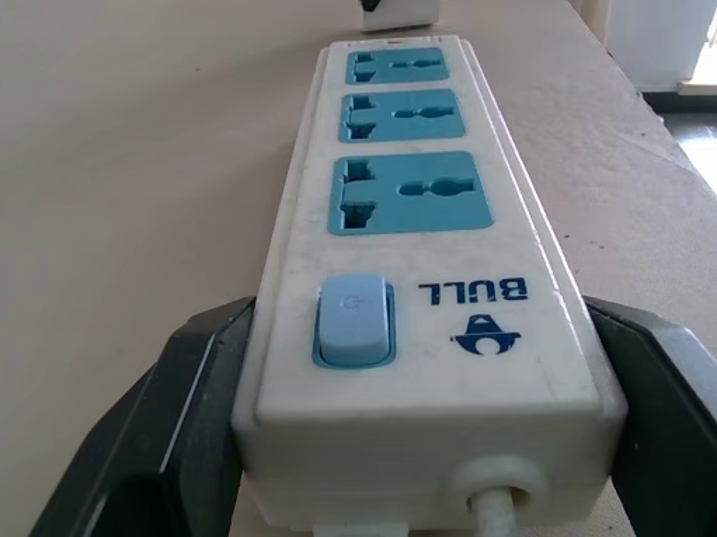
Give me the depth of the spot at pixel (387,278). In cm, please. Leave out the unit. 9.8
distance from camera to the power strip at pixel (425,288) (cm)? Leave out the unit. 9.5
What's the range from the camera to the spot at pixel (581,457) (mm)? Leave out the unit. 78
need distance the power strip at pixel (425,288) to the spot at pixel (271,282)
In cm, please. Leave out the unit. 2.8
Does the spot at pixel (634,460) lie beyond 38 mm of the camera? yes
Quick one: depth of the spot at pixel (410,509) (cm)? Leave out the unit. 8.9
